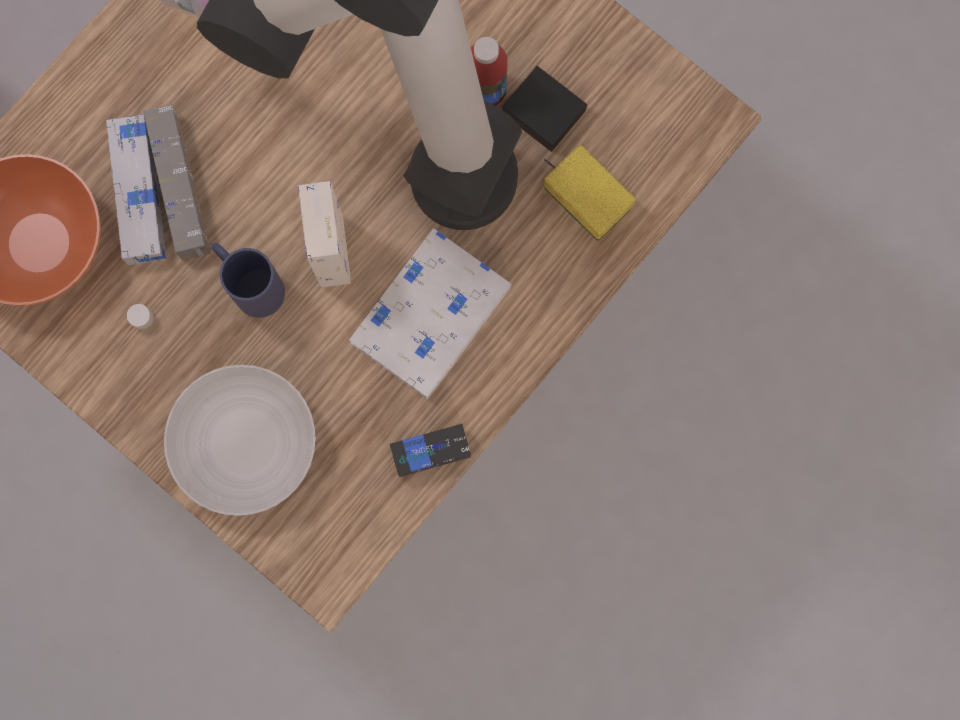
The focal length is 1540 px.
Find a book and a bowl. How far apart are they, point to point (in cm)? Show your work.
Book: pixel (430, 313), depth ≈ 194.5 cm
Bowl: pixel (239, 440), depth ≈ 193.9 cm
Gap in the image plane ≈ 28.9 cm
Depth gap = 194.5 - 193.9 = 0.6 cm
Distance = √(gap in the image plane² + depth gap²) = √(28.9² + 0.6²) = 28.9 cm
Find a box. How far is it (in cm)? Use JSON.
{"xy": [324, 234], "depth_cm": 181.2}
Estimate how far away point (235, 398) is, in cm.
194.2
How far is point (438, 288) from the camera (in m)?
1.950
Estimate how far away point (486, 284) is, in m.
1.950
